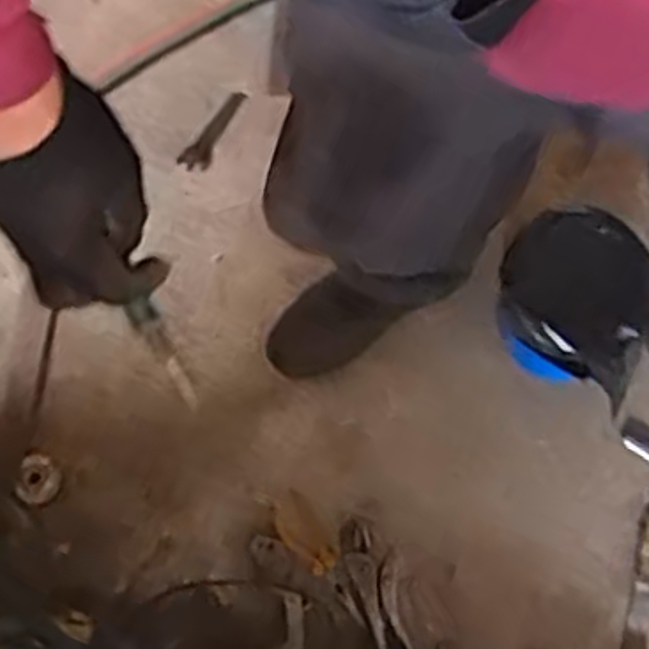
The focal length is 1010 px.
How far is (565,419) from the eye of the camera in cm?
139.3

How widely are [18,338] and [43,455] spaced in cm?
18.6

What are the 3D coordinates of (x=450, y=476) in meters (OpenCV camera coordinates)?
(0.174, 0.211, 1.385)

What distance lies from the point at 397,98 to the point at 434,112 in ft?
0.109

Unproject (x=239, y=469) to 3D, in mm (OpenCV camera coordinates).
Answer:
(-117, 202, 1416)

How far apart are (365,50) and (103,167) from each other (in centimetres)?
28.4

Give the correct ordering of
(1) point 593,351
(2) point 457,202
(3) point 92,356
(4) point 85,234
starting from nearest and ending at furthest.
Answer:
1. (4) point 85,234
2. (2) point 457,202
3. (1) point 593,351
4. (3) point 92,356

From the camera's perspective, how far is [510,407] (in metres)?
1.405

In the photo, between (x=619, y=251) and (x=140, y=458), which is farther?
(x=140, y=458)

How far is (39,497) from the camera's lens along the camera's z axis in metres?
1.421

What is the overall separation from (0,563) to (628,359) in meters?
0.867

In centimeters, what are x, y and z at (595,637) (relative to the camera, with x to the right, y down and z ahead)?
(35.7, 41.4, 129.0)

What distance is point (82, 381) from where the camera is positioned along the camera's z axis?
1492 millimetres

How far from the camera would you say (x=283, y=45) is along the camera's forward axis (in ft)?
5.351

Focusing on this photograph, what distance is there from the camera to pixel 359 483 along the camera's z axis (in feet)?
4.564

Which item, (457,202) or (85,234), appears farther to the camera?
(457,202)

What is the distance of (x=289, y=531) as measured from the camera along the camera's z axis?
137.4 cm

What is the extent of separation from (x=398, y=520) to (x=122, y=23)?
34.23 inches

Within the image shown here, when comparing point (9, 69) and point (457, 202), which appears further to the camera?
point (457, 202)

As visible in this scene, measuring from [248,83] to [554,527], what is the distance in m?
0.825

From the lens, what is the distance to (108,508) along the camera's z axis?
1.411 metres

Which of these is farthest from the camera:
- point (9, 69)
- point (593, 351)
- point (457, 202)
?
point (593, 351)

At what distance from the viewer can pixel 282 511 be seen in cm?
138.6
